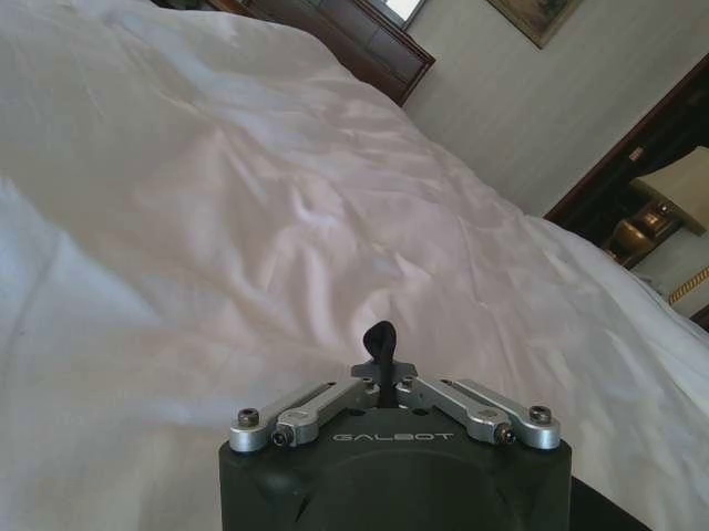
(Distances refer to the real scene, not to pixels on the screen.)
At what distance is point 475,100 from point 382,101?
2361 mm

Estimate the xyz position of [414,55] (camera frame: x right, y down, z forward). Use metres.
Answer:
(0.358, -1.336, 2.700)

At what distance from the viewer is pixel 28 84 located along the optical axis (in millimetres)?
198

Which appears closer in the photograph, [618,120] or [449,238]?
[449,238]

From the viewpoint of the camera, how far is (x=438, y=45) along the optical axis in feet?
10.197

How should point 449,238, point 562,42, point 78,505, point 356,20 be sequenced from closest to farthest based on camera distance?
point 78,505 → point 449,238 → point 356,20 → point 562,42

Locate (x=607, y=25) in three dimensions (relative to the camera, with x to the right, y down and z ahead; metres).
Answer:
(1.740, -1.704, 3.013)

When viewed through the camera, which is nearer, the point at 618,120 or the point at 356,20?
the point at 356,20

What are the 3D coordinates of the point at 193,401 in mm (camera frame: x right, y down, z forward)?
(-60, 48, 159)

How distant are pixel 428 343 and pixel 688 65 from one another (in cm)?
395.0

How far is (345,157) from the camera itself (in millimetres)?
562

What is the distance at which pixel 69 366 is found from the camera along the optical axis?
0.141m

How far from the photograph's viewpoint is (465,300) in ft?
1.313

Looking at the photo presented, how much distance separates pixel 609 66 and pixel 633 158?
693 mm

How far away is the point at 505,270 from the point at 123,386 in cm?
54.9

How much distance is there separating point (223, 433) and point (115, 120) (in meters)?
0.189

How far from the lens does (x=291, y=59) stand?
827 mm

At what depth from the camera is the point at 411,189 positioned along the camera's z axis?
2.008 feet

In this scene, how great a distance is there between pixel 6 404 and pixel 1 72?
15.0 cm

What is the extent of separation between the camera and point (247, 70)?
560mm

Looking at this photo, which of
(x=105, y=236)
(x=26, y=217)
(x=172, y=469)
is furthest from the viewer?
(x=105, y=236)

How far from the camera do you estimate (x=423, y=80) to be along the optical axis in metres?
3.214

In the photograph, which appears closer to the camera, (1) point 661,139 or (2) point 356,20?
(2) point 356,20
